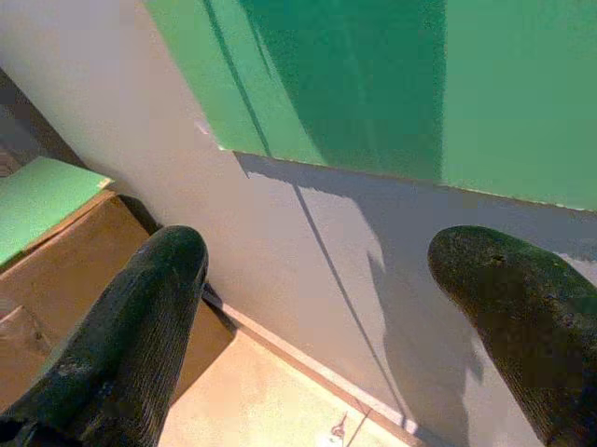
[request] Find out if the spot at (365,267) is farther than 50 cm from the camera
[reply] No.
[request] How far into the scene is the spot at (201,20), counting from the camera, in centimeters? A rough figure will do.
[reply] About 23 cm.
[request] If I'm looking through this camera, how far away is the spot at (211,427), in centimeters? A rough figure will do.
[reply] About 81 cm.
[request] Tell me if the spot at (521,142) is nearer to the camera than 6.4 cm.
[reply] No.
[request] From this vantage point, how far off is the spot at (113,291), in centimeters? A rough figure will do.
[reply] About 7 cm.
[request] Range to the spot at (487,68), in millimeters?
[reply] About 147 mm.
